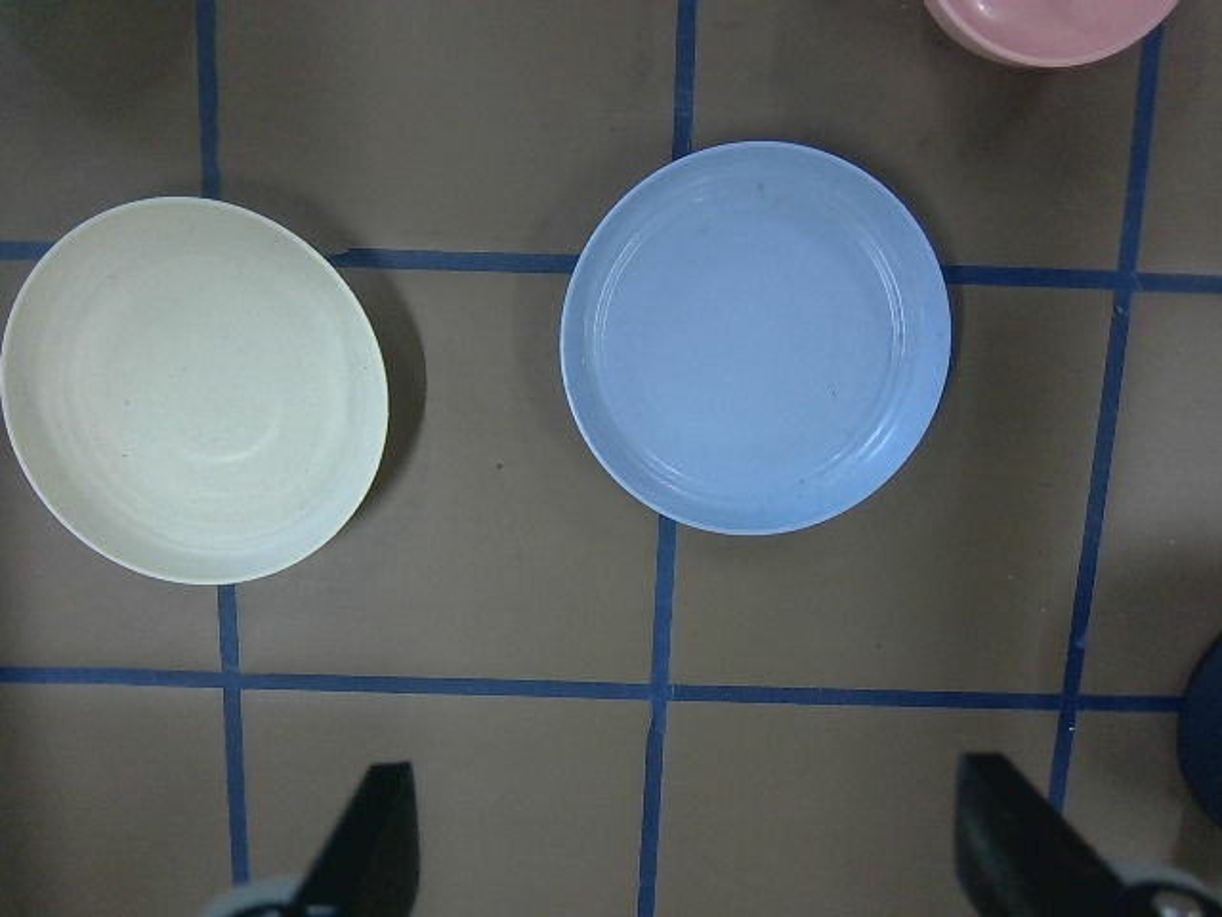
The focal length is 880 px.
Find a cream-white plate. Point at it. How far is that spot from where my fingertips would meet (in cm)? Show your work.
Where the fingertips would meet: at (682, 784), depth ≈ 16.0 cm
Cream-white plate: at (193, 373), depth ≈ 47.6 cm
Ahead = object depth - fingertip depth = 47.6 - 16.0 = 31.6 cm
Right of the fingertips ≈ -24.2 cm
Down from the fingertips ≈ -10.3 cm
Total distance = sqrt(ahead^2 + right^2 + down^2) = sqrt(31.6^2 + (-24.2)^2 + (-10.3)^2) = 41.1 cm
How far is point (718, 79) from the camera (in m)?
0.46
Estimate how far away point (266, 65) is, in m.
0.46
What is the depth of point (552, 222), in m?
0.47
